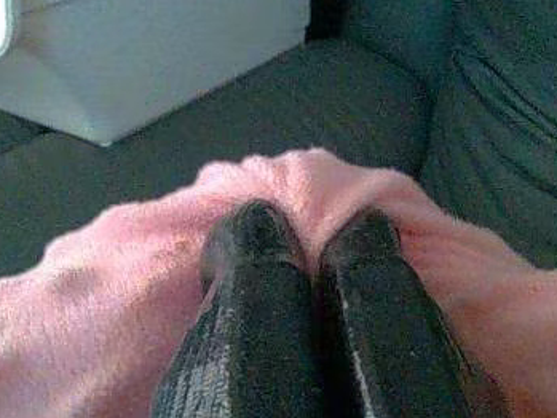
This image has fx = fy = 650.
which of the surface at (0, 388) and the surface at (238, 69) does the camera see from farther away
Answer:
The surface at (238, 69)
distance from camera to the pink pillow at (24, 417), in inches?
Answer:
3.5 in
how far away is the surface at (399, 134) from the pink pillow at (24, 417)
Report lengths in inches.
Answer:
23.6 in
